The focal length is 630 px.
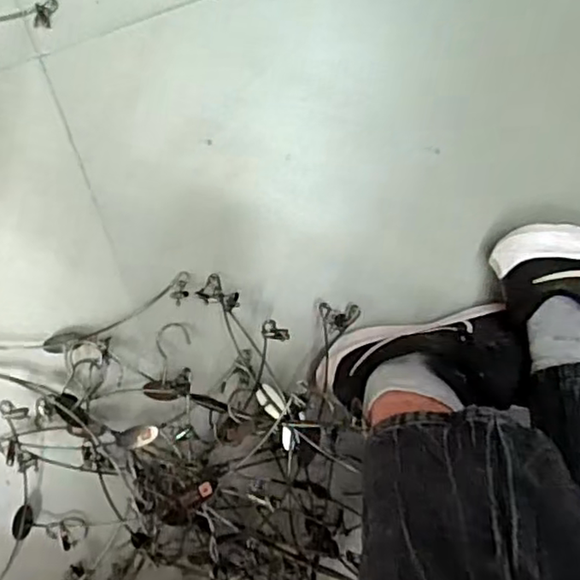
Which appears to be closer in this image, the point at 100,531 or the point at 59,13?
the point at 59,13

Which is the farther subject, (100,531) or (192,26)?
(100,531)

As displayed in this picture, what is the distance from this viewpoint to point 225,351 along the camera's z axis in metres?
0.665

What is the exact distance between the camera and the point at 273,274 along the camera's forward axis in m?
0.676

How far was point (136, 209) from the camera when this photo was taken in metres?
0.651

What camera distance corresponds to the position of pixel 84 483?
686mm

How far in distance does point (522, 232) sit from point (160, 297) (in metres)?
0.373

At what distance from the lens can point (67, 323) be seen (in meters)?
0.655

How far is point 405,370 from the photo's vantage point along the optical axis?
59.1 centimetres

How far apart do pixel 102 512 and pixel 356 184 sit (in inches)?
17.79

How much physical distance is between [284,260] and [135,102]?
0.229 m

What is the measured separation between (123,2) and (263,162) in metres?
0.218

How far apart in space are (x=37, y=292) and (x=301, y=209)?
0.966 feet

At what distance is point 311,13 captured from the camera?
2.069 ft

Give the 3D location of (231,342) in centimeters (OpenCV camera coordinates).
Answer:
(-6.3, 5.4, 66.5)

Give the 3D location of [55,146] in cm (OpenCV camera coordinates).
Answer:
(-24.4, -14.9, 62.7)

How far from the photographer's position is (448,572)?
1.174 ft

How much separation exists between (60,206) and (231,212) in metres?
0.180

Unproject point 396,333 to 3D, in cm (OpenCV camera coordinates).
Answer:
(10.4, 4.2, 63.8)

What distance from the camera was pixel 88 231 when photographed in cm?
64.8
